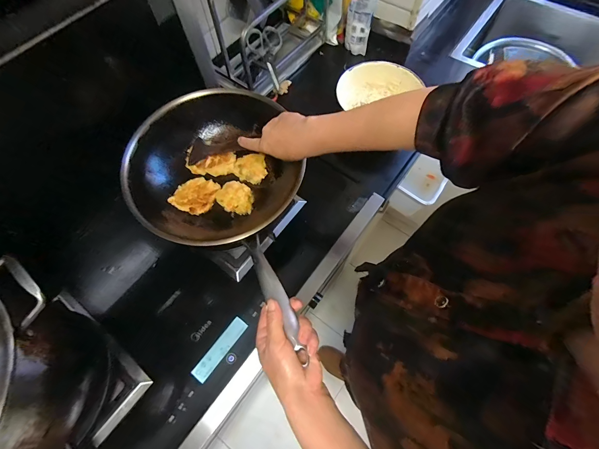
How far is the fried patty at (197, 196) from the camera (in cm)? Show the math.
Opposite edges: (203, 177), (182, 211)
Actual span ≈ 8.1 cm
Span in pixels = √((203 - 182)² + (211 - 177)²) = 40 px
Focal length ≈ 290 px
Depth = focal length · actual span / span in pixels = 290 · 8.1 / 40 = 58.7 cm
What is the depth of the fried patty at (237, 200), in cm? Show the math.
Opposite edges: (215, 197), (254, 197)
Actual span ≈ 7.7 cm
Span in pixels = 254 - 215 = 39 px
Depth = focal length · actual span / span in pixels = 290 · 7.7 / 39 = 57.3 cm
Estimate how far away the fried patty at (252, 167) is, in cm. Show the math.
Opposite edges: (232, 172), (267, 172)
Actual span ≈ 7.3 cm
Span in pixels = 267 - 232 = 35 px
Depth = focal length · actual span / span in pixels = 290 · 7.3 / 35 = 60.5 cm
